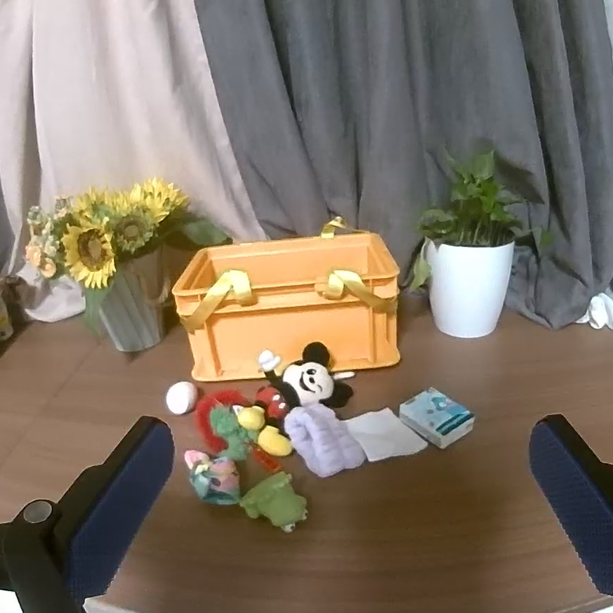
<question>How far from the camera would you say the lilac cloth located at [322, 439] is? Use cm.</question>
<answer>That's 39.7 cm.</answer>
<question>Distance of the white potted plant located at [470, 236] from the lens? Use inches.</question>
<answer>23.9 in, roughly.</answer>
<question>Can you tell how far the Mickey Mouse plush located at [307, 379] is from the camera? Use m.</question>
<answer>Roughly 0.487 m from the viewpoint.</answer>
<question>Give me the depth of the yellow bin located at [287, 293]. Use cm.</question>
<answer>It's about 52.4 cm away.</answer>
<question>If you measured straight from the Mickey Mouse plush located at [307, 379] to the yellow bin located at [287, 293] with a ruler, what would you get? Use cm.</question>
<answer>Around 10.8 cm.</answer>
